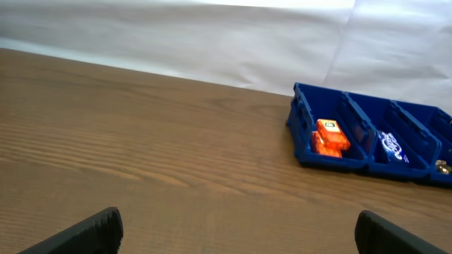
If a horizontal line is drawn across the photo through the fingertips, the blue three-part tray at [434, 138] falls above it.
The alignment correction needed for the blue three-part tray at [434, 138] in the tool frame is 0.284 m to the right and 0.091 m down.
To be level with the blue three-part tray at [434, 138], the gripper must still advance 0.268 m.
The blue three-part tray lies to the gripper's right.
